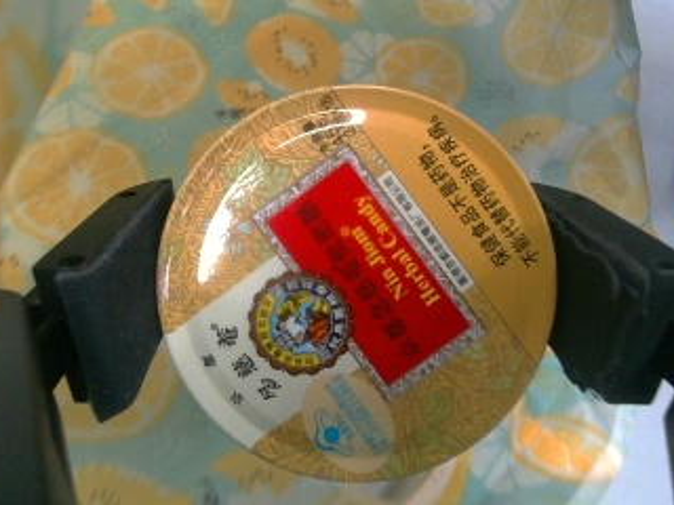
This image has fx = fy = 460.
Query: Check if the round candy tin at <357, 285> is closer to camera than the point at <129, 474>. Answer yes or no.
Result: Yes
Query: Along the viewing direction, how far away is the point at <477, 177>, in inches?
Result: 2.9 inches from the camera.
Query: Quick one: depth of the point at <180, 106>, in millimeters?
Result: About 199 millimeters from the camera.
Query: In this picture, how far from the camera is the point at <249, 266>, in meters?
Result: I'd say 0.073 meters.
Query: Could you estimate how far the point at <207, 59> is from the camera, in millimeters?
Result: The point at <207, 59> sits about 211 millimeters away.
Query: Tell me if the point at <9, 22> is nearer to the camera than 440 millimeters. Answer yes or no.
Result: Yes
